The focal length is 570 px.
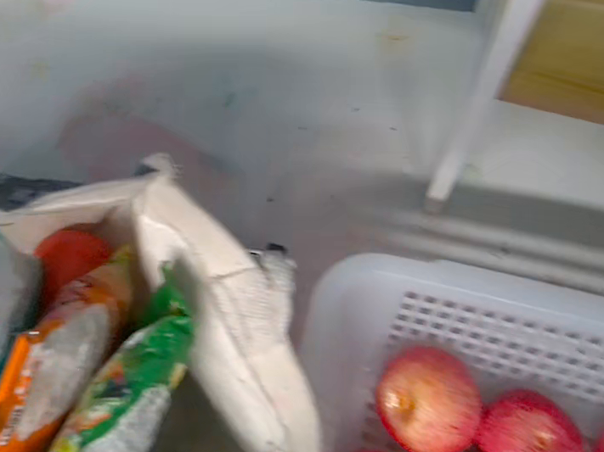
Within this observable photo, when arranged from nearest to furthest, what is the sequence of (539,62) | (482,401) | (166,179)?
(166,179) → (539,62) → (482,401)

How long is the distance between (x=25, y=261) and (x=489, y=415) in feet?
0.954

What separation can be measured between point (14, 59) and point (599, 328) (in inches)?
20.25

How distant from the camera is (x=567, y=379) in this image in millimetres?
399

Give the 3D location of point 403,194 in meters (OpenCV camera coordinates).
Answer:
(0.074, -0.024, 0.483)

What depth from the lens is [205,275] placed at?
0.936 ft

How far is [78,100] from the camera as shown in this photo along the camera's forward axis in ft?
1.670

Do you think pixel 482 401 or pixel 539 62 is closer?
pixel 539 62

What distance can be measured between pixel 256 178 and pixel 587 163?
0.248 meters

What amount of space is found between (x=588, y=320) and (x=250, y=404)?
183mm

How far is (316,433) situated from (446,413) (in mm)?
108

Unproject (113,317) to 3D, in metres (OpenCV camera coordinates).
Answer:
(-0.109, 0.050, 0.317)

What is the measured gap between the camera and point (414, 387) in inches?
14.54

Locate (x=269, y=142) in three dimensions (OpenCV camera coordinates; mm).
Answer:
(-31, -68, 498)

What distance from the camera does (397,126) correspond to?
0.504m

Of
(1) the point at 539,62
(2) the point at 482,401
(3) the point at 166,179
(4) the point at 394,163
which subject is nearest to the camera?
(3) the point at 166,179

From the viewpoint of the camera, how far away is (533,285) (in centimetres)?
35.3

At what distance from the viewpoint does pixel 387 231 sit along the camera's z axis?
0.473 metres

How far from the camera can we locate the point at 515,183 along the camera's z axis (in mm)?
489

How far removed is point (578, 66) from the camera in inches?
12.87

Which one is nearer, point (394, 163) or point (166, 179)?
point (166, 179)

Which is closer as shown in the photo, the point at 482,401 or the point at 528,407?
the point at 528,407

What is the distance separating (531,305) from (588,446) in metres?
0.111
